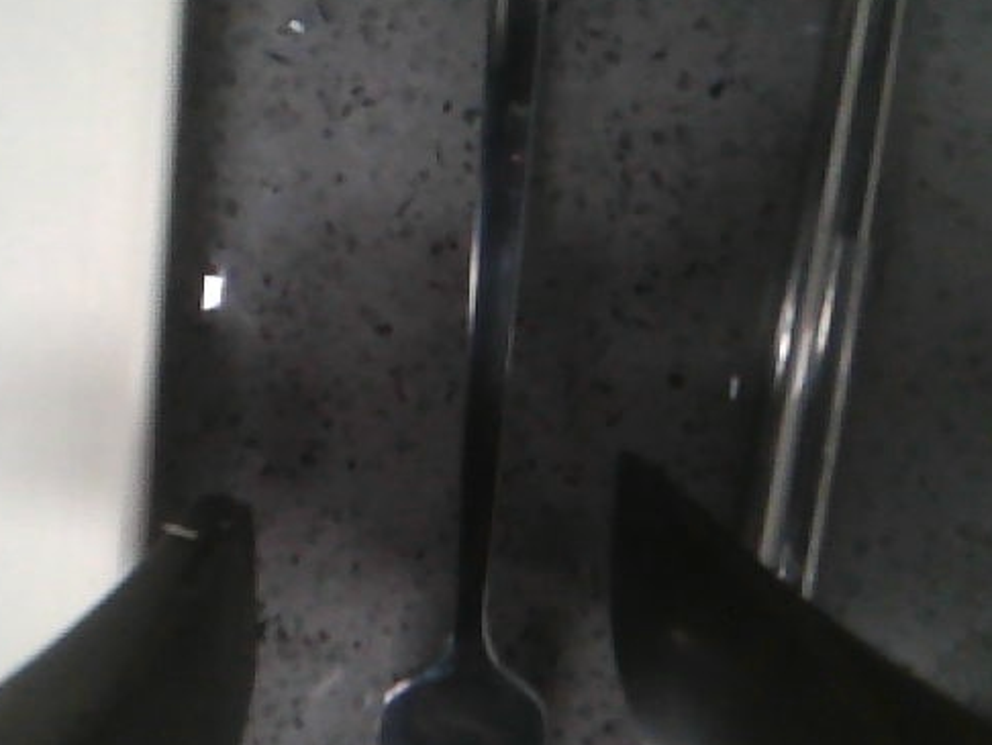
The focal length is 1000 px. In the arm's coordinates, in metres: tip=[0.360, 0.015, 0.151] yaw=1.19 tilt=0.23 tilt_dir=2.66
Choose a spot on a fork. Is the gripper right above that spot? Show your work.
Fork: pixel (460, 721)
Spot straight below the gripper: (437, 472)
Error right in the image ≈ 0.002 m
Error up in the image ≈ -0.038 m
Image right, in the arm's axes = (cos(yaw), sin(yaw)) = (cos(1.19), sin(1.19)) = (0.372, 0.928)
Image up, in the arm's axes = (-sin(yaw), cos(yaw)) = (-0.928, 0.372)
Move = error right * image right + error up * image up = 0.002 * (0.372, 0.928) + (-0.038) * (-0.928, 0.372) = (0.036, -0.012) m
New position = tip + move = (0.360, 0.015) + (0.036, -0.012) = (0.396, 0.003) m
Distance to move = sqrt(0.036^2 + (-0.012)^2) = 0.038 m
Lined up (within 0.02 m)? 0.038 >= 0.02, so no
